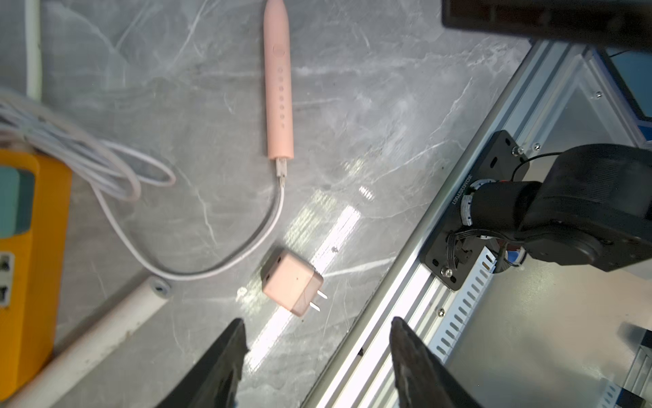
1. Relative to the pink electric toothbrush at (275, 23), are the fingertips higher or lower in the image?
In the image, the fingertips appear lower than the pink electric toothbrush at (275, 23).
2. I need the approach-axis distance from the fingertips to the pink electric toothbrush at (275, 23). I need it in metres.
Something like 0.187 metres.
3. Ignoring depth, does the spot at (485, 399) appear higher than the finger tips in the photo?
No.
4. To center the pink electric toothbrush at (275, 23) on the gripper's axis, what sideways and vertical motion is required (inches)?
The gripper should go 1.5 inches to the left and 5.0 inches up.
